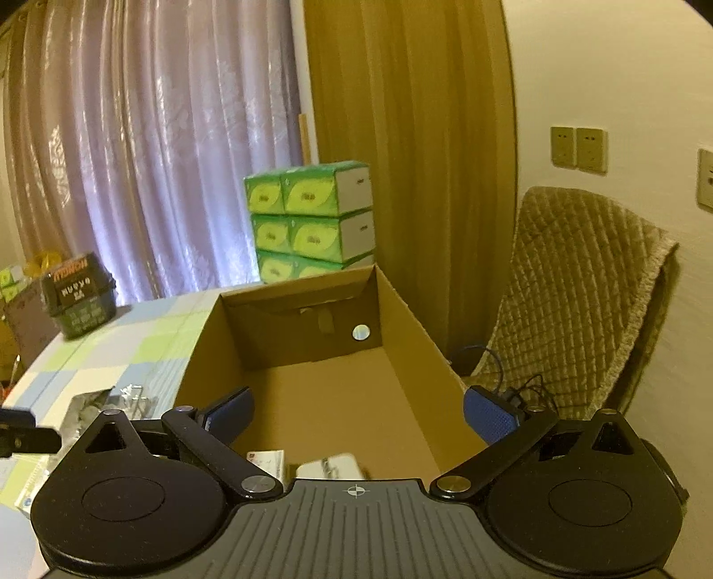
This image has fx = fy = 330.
Could you estimate how far the surface at 396,421 is from the camera (cm)? A rough figure will do. -> Approx. 37cm
What's the additional depth of the surface at 186,381 compared with the surface at 466,411 (cm)? A rough figure will do. -> Approx. 13cm
What's the camera's distance to the surface at 563,496 (cm)? A rough figure will do. -> Approx. 5cm
Distance of the surface at 507,346 from the lens (cm)? A rough figure will do. -> Approx. 79cm
Of the surface at 404,39 and the surface at 613,288, which is a longer way from the camera? -> The surface at 404,39
Calculate the distance from the surface at 563,496 to the surface at 613,288. Measure in cm. A rough figure will do. -> Approx. 56cm
